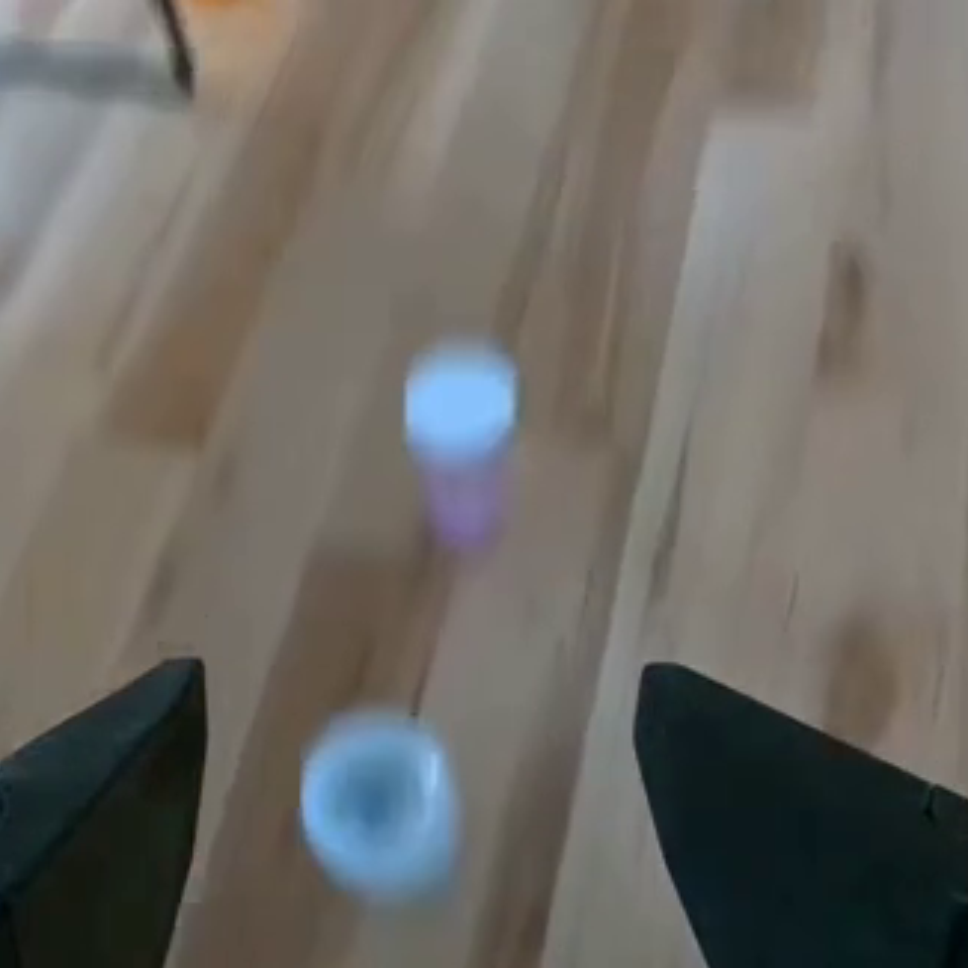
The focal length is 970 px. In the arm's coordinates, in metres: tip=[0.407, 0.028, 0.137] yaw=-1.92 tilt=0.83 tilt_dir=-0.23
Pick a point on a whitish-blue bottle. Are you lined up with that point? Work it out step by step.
Whitish-blue bottle: pixel (378, 803)
Where the gripper would land if lowered straight down: (476, 886)
Offset right in the picture ~ -0.017 m
Offset up in the picture ~ 0.008 m
Picture right, in the arm's axes = (cos(yaw), sin(yaw)) = (cos(-1.92), sin(-1.92)) = (-0.342, -0.940)
Picture up, in the arm's axes = (-sin(yaw), cos(yaw)) = (0.940, -0.342)
Move = offset right * picture right + offset up * picture up = -0.017 * (-0.342, -0.940) + 0.008 * (0.940, -0.342) = (0.013, 0.013) m
New position = tip + move = (0.407, 0.028) + (0.013, 0.013) = (0.420, 0.041) m
Length of the move = sqrt(0.013**2 + 0.013**2) = 0.018 m
Lined up (within 0.02 m)? 0.018 < 0.02, so yes
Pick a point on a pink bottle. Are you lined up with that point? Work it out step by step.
Pink bottle: pixel (458, 446)
Where the gripper would land if lowered straight down: (476, 886)
Offset right in the picture ~ 0.003 m
Offset up in the picture ~ 0.087 m
Picture right, in the arm's axes = (cos(yaw), sin(yaw)) = (cos(-1.92), sin(-1.92)) = (-0.342, -0.940)
Picture up, in the arm's axes = (-sin(yaw), cos(yaw)) = (0.940, -0.342)
Move = offset right * picture right + offset up * picture up = 0.003 * (-0.342, -0.940) + 0.087 * (0.940, -0.342) = (0.081, -0.033) m
New position = tip + move = (0.407, 0.028) + (0.081, -0.033) = (0.488, -0.005) m
Length of the move = sqrt(0.081**2 + (-0.033)**2) = 0.087 m
Lined up (within 0.02 m)? 0.087 >= 0.02, so no
